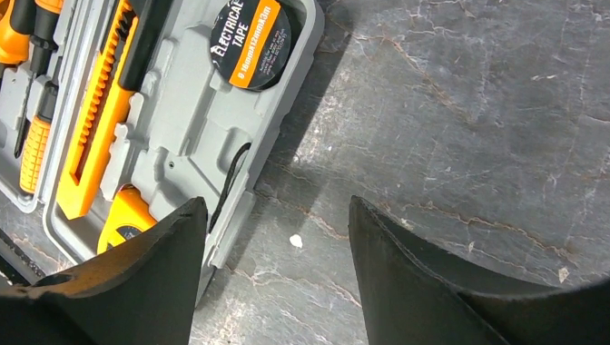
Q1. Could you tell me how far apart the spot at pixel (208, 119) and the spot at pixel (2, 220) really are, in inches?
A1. 9 inches

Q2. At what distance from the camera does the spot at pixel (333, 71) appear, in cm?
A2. 18 centimeters

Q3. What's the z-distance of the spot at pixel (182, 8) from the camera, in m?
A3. 0.19 meters

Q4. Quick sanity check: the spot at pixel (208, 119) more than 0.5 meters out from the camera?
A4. no

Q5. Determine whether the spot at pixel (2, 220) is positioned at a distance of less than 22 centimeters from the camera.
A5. no

